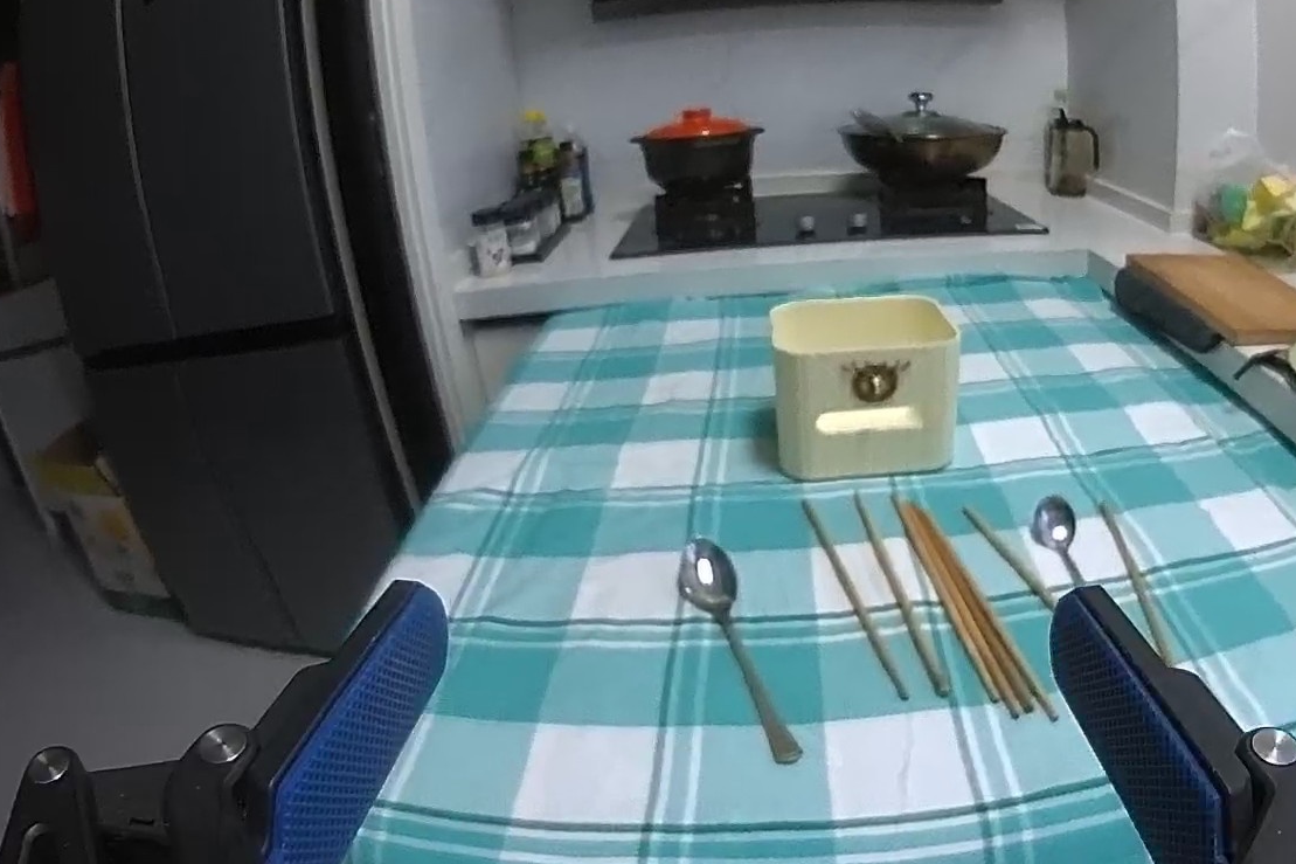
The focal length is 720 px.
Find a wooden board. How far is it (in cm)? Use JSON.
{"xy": [1233, 294], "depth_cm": 76.6}
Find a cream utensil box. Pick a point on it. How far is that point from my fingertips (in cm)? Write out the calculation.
Where the fingertips would meet: pixel (743, 573), depth ≈ 13.1 cm
Cream utensil box: pixel (864, 367), depth ≈ 58.6 cm
Ahead = object depth - fingertip depth = 58.6 - 13.1 = 45.5 cm
Right of the fingertips ≈ 9.8 cm
Down from the fingertips ≈ -4.9 cm
Total distance = √(ahead² + right² + down²) = √(45.5² + 9.8² + (-4.9)²) = 46.8 cm
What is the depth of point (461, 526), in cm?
59.8
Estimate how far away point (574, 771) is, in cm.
36.5
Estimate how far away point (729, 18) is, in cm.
142.6
